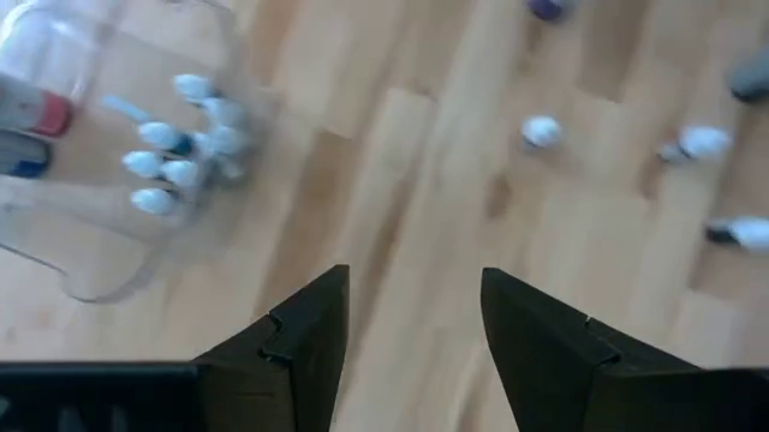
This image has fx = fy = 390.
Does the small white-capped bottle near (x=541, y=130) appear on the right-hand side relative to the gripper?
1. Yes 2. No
1.

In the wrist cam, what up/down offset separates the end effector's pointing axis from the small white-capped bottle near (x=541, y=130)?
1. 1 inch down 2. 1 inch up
2.

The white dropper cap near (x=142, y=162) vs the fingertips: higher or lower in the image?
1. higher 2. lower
1.

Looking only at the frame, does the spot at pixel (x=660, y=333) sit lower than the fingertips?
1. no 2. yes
2.

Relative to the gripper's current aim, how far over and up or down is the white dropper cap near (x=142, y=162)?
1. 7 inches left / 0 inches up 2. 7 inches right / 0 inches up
1.

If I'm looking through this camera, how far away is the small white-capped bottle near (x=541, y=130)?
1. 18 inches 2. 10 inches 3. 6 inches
2.

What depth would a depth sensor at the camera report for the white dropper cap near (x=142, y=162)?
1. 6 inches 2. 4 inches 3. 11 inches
3.

